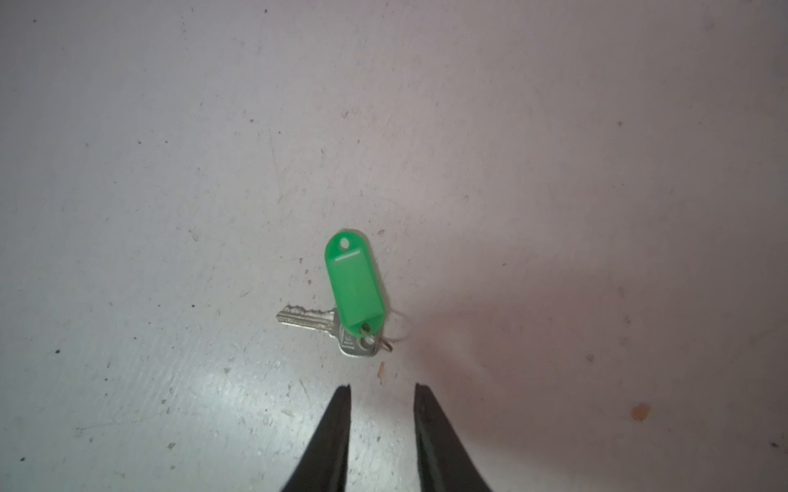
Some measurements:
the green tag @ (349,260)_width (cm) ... 2.2
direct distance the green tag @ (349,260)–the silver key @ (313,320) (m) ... 0.034
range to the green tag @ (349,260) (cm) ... 13.8
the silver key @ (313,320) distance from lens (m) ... 0.140
